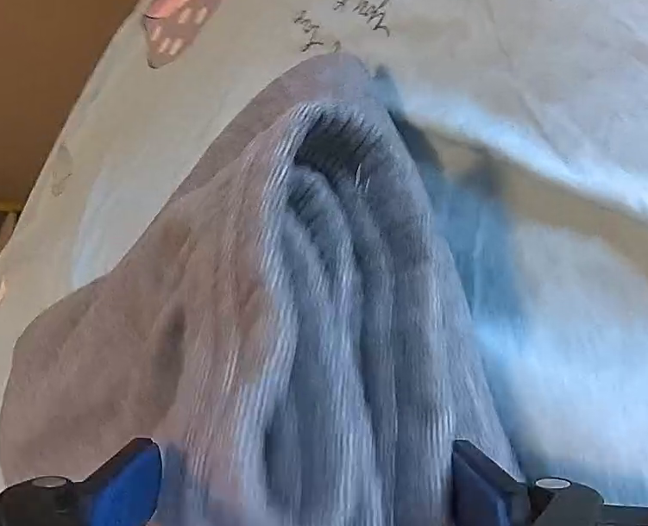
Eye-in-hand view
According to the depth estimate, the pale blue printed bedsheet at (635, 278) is 0.156 m from the camera.
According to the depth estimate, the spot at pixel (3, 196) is 2.082 m from the camera.
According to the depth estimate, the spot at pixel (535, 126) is 0.198 m from the camera.
